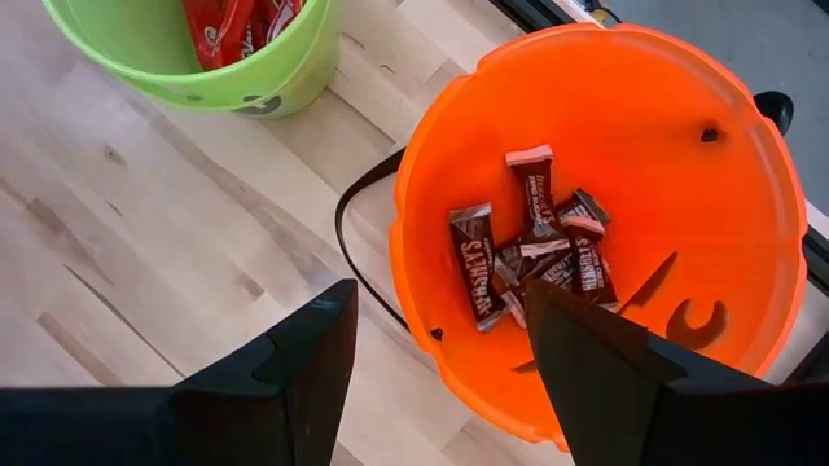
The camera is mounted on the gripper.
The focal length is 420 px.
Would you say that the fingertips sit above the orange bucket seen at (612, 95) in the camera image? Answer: No.
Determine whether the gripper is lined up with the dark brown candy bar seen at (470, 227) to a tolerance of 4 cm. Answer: no
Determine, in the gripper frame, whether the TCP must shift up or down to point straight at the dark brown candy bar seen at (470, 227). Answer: It's down.
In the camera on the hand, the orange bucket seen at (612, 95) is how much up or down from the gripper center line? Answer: Go 4.5 cm up.
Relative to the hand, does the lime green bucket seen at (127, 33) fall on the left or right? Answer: My answer: left.
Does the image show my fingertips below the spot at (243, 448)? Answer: No.
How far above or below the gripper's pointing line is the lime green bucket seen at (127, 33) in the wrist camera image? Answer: You need 7.8 cm up.
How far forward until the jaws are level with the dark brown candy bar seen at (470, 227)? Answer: Around 18.1 cm forward.
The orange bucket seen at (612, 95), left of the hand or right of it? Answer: From what I can see, right.
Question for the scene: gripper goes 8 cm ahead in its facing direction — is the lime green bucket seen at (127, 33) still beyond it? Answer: yes
